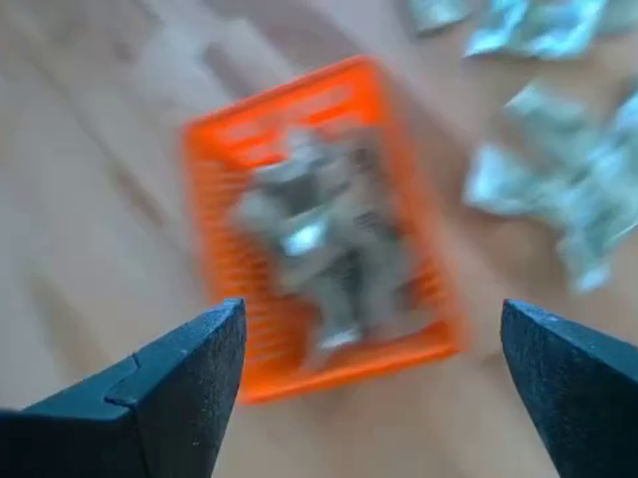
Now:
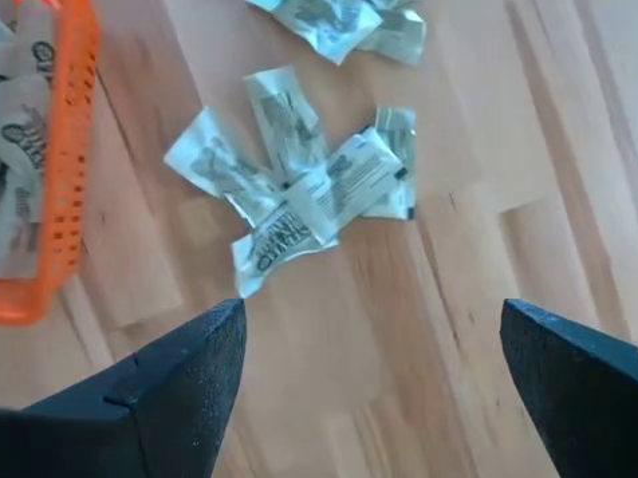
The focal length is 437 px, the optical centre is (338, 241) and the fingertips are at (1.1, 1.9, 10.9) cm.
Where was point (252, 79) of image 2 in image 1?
[509, 107]
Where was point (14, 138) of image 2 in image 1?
[359, 225]
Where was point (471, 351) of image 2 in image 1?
out of view
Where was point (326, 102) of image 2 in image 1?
[582, 93]
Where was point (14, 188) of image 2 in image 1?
[372, 263]
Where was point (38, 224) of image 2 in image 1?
[404, 286]
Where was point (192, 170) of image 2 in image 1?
[497, 197]
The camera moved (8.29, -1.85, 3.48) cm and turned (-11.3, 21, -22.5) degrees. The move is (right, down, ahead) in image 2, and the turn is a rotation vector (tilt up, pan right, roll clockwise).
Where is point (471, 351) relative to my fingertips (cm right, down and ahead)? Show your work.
Same point in image 1: out of view, so can't triangulate
Depth: about 25.2 cm
Right of the camera = (x - centre x) * depth / focal length = (471 - 338) * 25.2 / 437 = 7.7 cm
Down from the camera = (y - centre y) * depth / focal length = (351 - 241) * 25.2 / 437 = 6.3 cm
Offset = (right, down, depth) - fingertips = (7.7, 6.3, 25.2) - (1.1, 1.9, 10.9) = (6.6, 4.4, 14.3) cm
Between the fingers? no
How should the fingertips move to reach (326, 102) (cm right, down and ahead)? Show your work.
Same point in image 1: (582, 93)
Lens distortion: small
Corrected for the turn = (582, 93) rotated by (11.3, -21, 22.5) degrees = (462, 91)
Disparity in x = 462 - 326 = 136 px
Pixels from centre = 462 - 338 = 124 px
Depth = (focal length * move right - pixels from centre * move ahead) / disparity = (437 * 8.29 - 124 * 3.48) / 136 = (3622.73 - 431.52) / 136 = 3191.21 / 136 = 23.5 cm
Right of the camera = (x - centre x) * depth / focal length = (326 - 338) * 23.5 / 437 = -0.6 cm
Down from the camera = (y - centre y) * depth / focal length = (102 - 241) * 23.5 / 437 = -7.5 cm
Offset = (right, down, depth) - fingertips = (-0.6, -7.5, 23.5) - (1.1, 1.9, 10.9) = (-1.7, -9.4, 12.6) cm
Between the fingers? no
